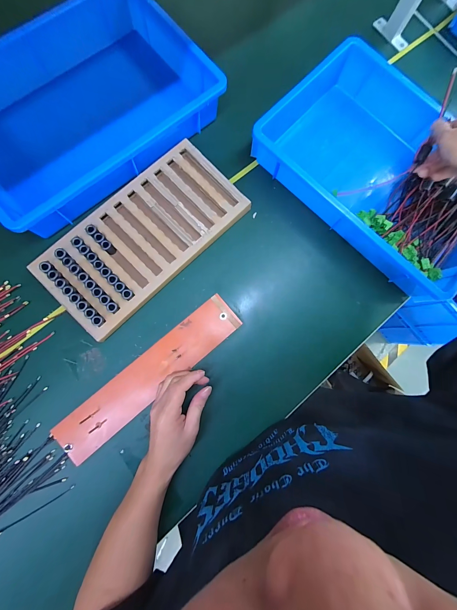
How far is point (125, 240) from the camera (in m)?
0.440
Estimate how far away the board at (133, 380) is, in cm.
41.7
